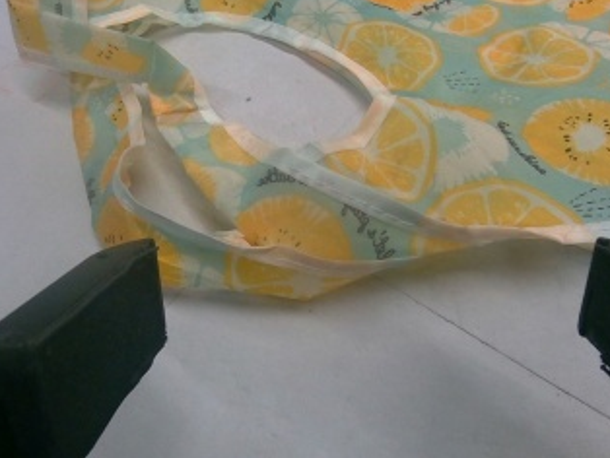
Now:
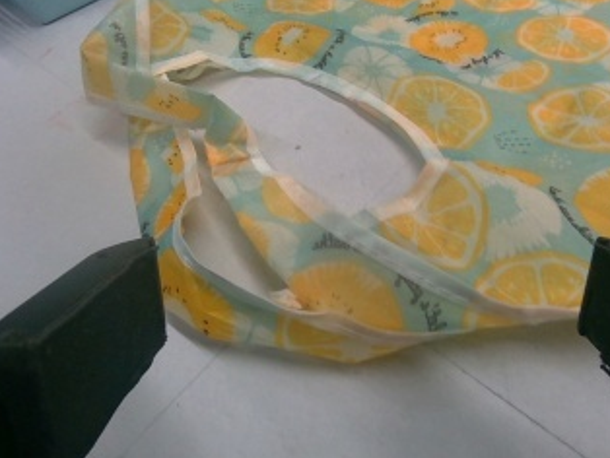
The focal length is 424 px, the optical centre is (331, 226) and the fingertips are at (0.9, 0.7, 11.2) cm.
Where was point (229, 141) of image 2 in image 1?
[174, 91]
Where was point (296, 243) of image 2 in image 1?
[242, 183]
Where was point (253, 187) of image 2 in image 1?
[200, 134]
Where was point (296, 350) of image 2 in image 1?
[246, 289]
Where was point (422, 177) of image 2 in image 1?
[370, 114]
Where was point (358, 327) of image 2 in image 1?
[306, 259]
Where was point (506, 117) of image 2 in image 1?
[456, 58]
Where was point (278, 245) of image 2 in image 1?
[225, 187]
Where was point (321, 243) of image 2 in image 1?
[266, 179]
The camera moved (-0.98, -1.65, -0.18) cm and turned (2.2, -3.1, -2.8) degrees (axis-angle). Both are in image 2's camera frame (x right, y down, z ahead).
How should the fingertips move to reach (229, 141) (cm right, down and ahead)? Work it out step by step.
Same point in image 1: (174, 91)
Lens distortion: small
Corrected for the turn = (174, 91) rotated by (-2.2, 3.1, 2.8) degrees = (207, 104)
Parallax in y = 104 - 141 = -37 px
Pixels from centre = 104 - 226 = -122 px
Depth = (focal length * move down - pixels from centre * move ahead) / parallax = (424 * (-1.65) - (-122) * (-0.18)) / (-37) = (-699.6 - 21.96) / (-37) = -721.56 / (-37) = 19.5 cm
Right of the camera = (x - centre x) * depth / focal length = (229 - 331) * 19.5 / 424 = -4.7 cm
Down from the camera = (y - centre y) * depth / focal length = (141 - 226) * 19.5 / 424 = -3.9 cm
From the fingertips = (right, down, depth) - fingertips = (-4.7, -3.9, 19.5) - (0.9, 0.7, 11.2) = (-5.6, -4.6, 8.3) cm
Between the fingers? no
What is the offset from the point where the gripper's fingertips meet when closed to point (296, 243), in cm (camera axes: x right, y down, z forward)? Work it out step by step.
Same point in image 1: (242, 183)
Lens distortion: small
Corrected for the turn = (242, 183) rotated by (-2.2, 3.1, 2.8) degrees = (268, 196)
Parallax in y = 196 - 243 = -47 px
Pixels from centre = 196 - 226 = -30 px
Depth = (focal length * move down - pixels from centre * move ahead) / parallax = (424 * (-1.65) - (-30) * (-0.18)) / (-47) = (-699.6 - 5.4) / (-47) = -705 / (-47) = 15.0 cm
Right of the camera = (x - centre x) * depth / focal length = (296 - 331) * 15.0 / 424 = -1.2 cm
Down from the camera = (y - centre y) * depth / focal length = (243 - 226) * 15.0 / 424 = 0.6 cm
From the fingertips = (right, down, depth) - fingertips = (-1.2, 0.6, 15.0) - (0.9, 0.7, 11.2) = (-2.1, -0.1, 3.8) cm
Between the fingers? no
